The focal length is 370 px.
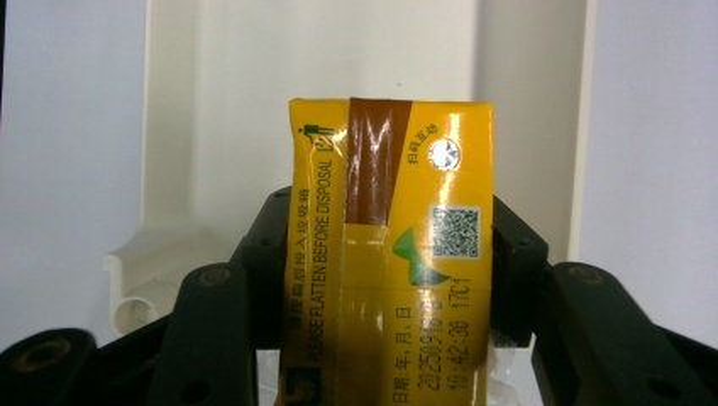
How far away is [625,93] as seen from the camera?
0.237m

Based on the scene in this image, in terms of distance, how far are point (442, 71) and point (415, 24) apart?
1.34 inches

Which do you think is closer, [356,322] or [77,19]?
[356,322]

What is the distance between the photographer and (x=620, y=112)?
9.34 inches

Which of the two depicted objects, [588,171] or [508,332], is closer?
[508,332]

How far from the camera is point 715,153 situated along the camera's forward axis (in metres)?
0.240

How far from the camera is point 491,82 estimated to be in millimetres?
220

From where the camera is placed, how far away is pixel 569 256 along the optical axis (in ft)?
0.508

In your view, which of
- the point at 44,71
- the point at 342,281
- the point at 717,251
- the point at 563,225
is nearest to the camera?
the point at 342,281

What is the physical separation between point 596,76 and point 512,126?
0.091 meters

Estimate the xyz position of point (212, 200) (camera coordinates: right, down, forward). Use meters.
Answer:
(-0.089, -0.001, 0.224)

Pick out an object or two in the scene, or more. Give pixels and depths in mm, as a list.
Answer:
- yellow juice carton [390,254]: 68 mm

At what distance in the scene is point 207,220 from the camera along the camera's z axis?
0.735 ft

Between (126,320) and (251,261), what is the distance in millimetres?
110

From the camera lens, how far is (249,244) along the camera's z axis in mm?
74

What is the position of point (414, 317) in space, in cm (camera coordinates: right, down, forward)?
(1.1, 2.2, 6.9)

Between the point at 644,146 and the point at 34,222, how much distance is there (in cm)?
38.6

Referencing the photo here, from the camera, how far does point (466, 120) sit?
65 mm
